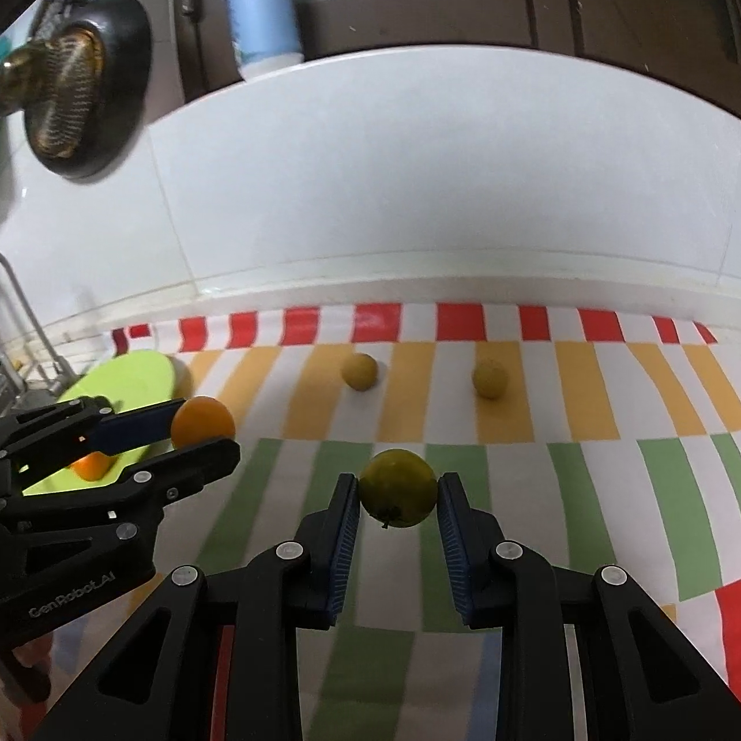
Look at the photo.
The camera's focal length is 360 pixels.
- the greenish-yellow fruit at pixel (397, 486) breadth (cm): 2.6
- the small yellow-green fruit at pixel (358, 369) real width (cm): 2.7
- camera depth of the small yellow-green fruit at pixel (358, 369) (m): 0.254
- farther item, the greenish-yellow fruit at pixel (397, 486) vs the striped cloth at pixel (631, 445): striped cloth
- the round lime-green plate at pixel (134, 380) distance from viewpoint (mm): 292
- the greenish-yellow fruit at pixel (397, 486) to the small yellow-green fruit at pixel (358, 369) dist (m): 0.156
